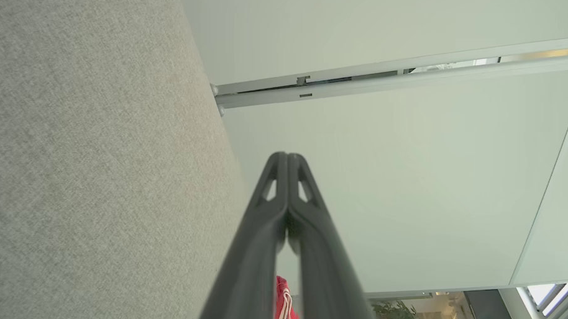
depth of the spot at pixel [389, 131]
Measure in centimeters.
85.7 centimeters, roughly.
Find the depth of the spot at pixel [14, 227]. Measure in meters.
Estimated at 0.148 meters.
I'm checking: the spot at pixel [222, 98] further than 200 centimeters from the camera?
no
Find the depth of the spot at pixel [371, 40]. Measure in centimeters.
Estimated at 70.6 centimeters.
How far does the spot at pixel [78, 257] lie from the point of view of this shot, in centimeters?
Maybe 18.5 centimeters.
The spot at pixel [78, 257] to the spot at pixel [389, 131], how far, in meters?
About 0.807 meters, straight-line.
